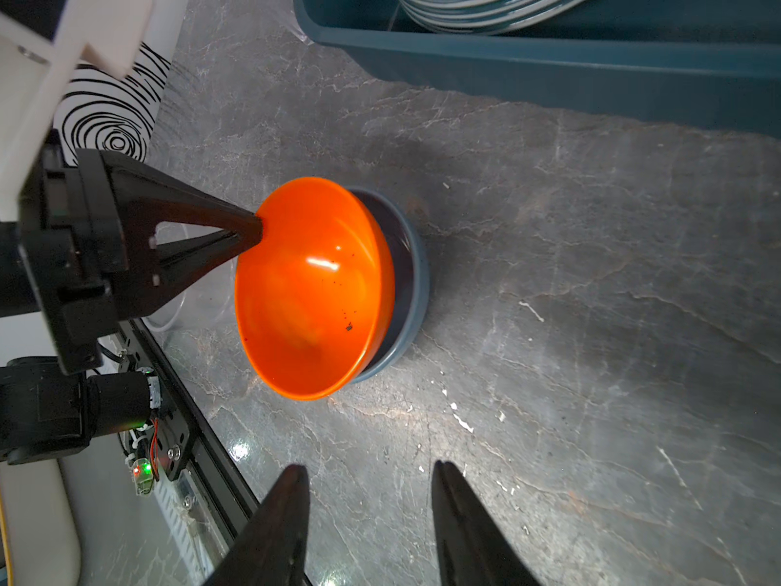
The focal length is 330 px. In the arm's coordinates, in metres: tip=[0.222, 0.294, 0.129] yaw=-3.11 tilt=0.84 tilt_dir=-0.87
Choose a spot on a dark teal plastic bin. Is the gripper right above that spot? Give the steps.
Dark teal plastic bin: pixel (708, 64)
Where the gripper would land: (480, 411)
Error right in the picture: about 0.093 m
Error up in the picture: about 0.110 m
Picture right, in the arm's axes = (cos(yaw), sin(yaw)) = (cos(-3.11), sin(-3.11)) = (-1.000, -0.032)
Picture up, in the arm's axes = (-sin(yaw), cos(yaw)) = (0.032, -1.000)
Move = error right * picture right + error up * picture up = 0.093 * (-1.000, -0.032) + 0.110 * (0.032, -1.000) = (-0.089, -0.113) m
New position = tip + move = (0.222, 0.294) + (-0.089, -0.113) = (0.133, 0.181) m
Distance to move = sqrt((-0.089)^2 + (-0.113)^2) = 0.144 m
Lined up (within 0.02 m)? 0.144 >= 0.02, so no
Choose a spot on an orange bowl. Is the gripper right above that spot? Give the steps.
Orange bowl: pixel (315, 279)
Where the gripper would land: (480, 411)
Error right in the picture: about -0.096 m
Error up in the picture: about 0.078 m
Picture right, in the arm's axes = (cos(yaw), sin(yaw)) = (cos(-3.11), sin(-3.11)) = (-1.000, -0.032)
Picture up, in the arm's axes = (-sin(yaw), cos(yaw)) = (0.032, -1.000)
Move = error right * picture right + error up * picture up = -0.096 * (-1.000, -0.032) + 0.078 * (0.032, -1.000) = (0.098, -0.075) m
New position = tip + move = (0.222, 0.294) + (0.098, -0.075) = (0.320, 0.219) m
Distance to move = sqrt(0.098^2 + (-0.075)^2) = 0.123 m
Lined up (within 0.02 m)? 0.123 >= 0.02, so no
